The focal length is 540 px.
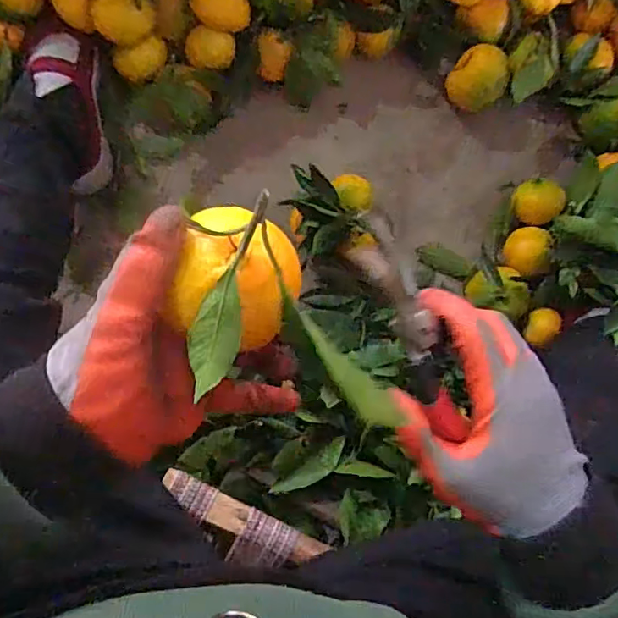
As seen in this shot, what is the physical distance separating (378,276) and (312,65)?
0.529 m

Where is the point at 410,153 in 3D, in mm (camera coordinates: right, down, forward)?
(139, -212, 743)

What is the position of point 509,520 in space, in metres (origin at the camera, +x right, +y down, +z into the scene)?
(0.105, 0.110, 0.274)

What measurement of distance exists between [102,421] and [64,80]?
0.513 metres

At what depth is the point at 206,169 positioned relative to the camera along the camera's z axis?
711 millimetres

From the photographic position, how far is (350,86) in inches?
28.13

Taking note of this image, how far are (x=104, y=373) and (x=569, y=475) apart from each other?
23.1 centimetres

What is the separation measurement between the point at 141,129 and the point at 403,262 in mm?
375

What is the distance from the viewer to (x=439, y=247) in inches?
28.74

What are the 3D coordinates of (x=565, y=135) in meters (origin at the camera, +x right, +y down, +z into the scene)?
(0.351, -0.236, 0.730)

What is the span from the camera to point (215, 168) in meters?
0.713

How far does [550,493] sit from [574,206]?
0.502 meters

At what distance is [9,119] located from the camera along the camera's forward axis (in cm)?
55.8

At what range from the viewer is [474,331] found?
27.5cm

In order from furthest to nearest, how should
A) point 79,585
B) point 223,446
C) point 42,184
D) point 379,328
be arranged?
point 223,446 > point 42,184 > point 79,585 > point 379,328

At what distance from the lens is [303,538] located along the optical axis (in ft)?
1.566

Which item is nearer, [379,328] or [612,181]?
[379,328]

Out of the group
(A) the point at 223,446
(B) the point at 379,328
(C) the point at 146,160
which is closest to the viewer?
(B) the point at 379,328

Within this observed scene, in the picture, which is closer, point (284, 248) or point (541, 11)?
point (284, 248)

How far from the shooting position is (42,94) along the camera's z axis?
597 mm

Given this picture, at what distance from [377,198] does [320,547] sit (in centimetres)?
45.1

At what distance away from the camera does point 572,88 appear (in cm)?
71.4

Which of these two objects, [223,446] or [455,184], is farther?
[455,184]
